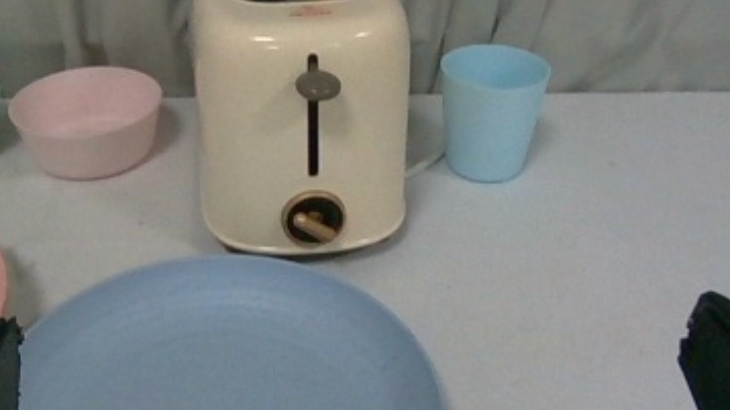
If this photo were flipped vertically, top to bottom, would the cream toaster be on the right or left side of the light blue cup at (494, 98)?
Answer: left
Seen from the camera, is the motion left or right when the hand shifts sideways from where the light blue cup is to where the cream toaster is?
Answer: left
